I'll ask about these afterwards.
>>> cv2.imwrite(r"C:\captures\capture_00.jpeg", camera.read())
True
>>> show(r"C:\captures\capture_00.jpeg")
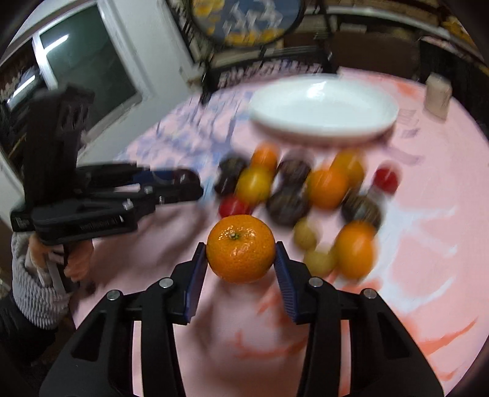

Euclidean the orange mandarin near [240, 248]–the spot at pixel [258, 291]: 6.0 cm
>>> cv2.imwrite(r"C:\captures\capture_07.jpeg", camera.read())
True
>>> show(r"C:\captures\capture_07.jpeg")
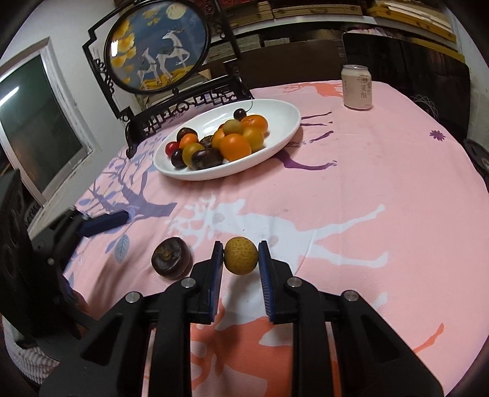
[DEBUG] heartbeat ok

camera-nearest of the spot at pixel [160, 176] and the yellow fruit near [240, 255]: the yellow fruit near [240, 255]
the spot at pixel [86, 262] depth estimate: 21.3 cm
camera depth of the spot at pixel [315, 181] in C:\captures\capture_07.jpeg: 19.7 cm
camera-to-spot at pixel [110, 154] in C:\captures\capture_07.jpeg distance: 112.9 cm
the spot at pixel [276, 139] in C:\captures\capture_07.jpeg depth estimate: 27.0 cm
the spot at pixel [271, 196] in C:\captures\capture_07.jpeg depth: 20.2 cm
